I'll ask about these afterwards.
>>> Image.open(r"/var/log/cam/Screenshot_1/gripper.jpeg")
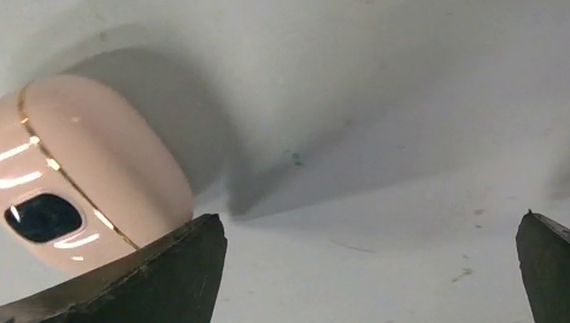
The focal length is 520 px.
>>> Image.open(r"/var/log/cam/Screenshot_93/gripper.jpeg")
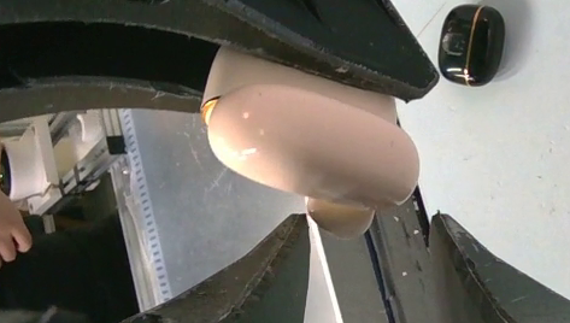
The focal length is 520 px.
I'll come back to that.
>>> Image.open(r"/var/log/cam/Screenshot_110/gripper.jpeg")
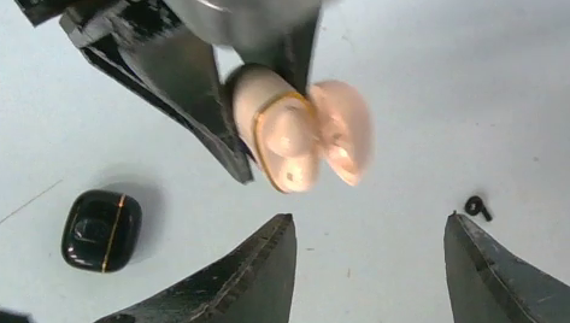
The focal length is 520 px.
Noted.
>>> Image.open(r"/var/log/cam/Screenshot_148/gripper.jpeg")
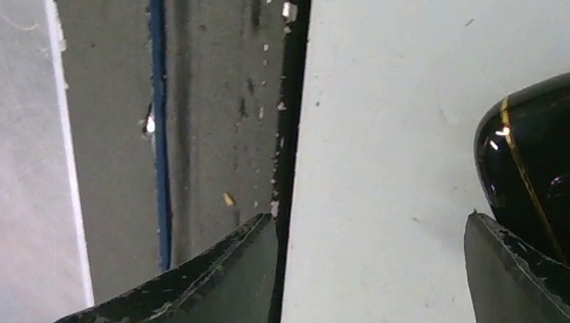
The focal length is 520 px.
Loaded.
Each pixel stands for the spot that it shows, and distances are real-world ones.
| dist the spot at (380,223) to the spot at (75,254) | 8.0 in |
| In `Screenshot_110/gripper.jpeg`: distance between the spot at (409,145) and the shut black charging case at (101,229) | 9.6 in |
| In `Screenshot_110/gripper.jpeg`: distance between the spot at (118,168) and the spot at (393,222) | 8.4 in |
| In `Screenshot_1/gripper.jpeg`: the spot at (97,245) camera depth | 5.3 in |
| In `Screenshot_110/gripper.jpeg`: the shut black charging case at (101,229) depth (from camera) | 14.1 in |
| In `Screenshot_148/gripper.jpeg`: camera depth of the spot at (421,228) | 6.6 in |
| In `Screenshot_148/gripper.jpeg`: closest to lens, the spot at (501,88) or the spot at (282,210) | The spot at (501,88) |
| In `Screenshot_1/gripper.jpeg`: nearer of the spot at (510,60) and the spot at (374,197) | The spot at (510,60) |
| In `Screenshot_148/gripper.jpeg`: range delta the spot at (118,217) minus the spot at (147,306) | 7.3 in |
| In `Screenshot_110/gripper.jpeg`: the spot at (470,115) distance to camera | 17.7 in |
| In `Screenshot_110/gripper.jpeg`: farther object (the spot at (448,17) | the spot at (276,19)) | The spot at (448,17) |
